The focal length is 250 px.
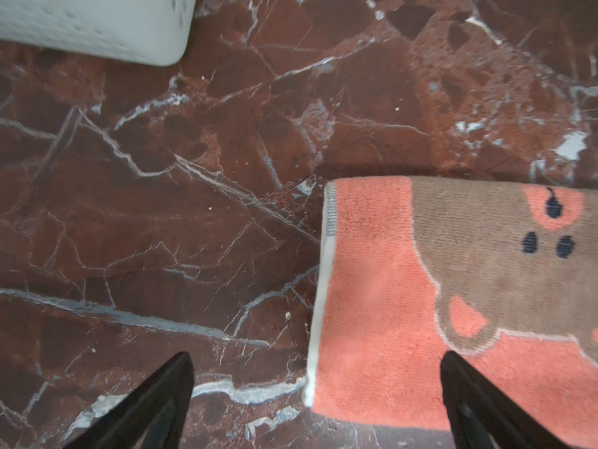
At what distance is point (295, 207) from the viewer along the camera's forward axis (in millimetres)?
169

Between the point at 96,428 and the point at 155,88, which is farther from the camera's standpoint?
the point at 155,88

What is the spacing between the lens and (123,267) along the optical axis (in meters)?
0.179

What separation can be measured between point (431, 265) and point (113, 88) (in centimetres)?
24.2

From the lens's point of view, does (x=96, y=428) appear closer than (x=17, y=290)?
Yes

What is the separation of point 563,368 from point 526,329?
0.028m

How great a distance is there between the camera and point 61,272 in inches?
7.24

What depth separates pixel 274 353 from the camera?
166 millimetres

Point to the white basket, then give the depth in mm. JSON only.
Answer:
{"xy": [75, 30], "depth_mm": 137}

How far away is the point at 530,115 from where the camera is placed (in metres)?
0.154

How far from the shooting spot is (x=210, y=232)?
6.84 inches

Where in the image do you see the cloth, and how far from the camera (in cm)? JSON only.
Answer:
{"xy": [464, 291], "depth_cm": 14.6}

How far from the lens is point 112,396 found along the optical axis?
6.93 inches

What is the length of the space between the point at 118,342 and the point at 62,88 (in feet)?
0.560

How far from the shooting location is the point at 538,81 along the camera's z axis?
0.506ft

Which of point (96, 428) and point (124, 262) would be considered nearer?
point (96, 428)

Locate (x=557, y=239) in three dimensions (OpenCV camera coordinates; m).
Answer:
(0.153, 0.008, 0.138)

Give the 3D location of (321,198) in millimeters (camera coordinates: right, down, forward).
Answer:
(15, -16, 168)

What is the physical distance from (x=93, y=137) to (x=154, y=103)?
1.88 inches
